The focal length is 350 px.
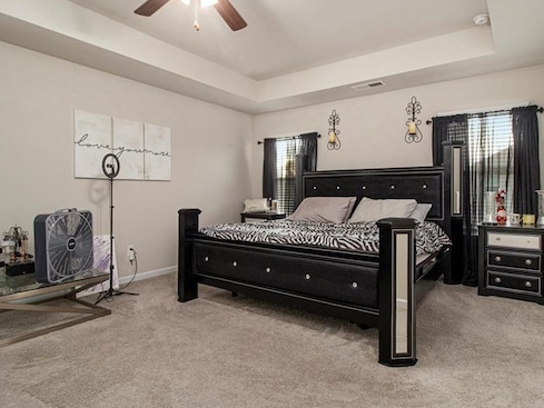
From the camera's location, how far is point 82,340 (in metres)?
2.61

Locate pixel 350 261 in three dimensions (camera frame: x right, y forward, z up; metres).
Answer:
(0.56, 2.44, -0.41)

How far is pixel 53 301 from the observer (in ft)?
11.6

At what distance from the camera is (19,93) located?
343 cm

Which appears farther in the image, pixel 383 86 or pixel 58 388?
pixel 383 86

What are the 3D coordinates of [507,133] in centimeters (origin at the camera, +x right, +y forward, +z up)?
(269, 387, 80)

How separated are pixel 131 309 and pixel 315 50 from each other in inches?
137

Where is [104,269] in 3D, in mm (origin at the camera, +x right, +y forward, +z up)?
(-1883, 3949, -739)

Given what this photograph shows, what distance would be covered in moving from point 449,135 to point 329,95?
1.69 m

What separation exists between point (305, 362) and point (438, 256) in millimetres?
2193

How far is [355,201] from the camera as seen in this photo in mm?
4565

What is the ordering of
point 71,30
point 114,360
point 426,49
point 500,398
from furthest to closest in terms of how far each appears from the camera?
point 426,49, point 71,30, point 114,360, point 500,398

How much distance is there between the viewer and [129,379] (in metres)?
2.05

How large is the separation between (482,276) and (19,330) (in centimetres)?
429

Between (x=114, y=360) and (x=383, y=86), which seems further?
(x=383, y=86)

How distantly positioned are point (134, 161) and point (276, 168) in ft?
7.53

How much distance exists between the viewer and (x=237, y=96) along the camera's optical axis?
5009 mm

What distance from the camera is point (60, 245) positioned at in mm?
2931

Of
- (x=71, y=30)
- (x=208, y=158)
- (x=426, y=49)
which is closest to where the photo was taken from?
(x=71, y=30)

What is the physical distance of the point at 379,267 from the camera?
2218 mm

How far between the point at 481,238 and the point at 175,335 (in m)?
3.14

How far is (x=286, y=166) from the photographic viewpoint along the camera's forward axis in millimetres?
5690

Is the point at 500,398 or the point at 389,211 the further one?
the point at 389,211
